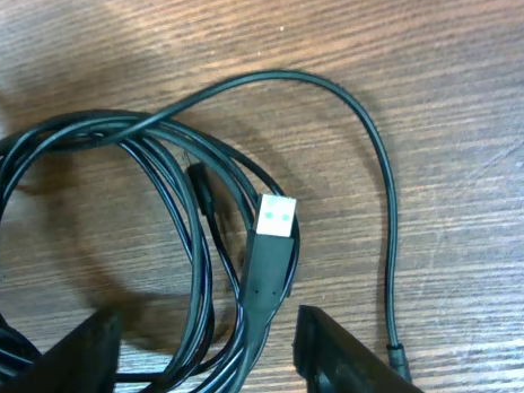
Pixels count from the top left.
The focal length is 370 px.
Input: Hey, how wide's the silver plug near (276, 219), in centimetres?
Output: 1.1 centimetres wide.
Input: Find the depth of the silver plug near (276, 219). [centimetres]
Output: Around 11.8 centimetres.
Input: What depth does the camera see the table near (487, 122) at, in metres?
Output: 0.137 metres or so.
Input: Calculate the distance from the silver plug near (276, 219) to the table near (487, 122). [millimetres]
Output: Just about 92 millimetres.
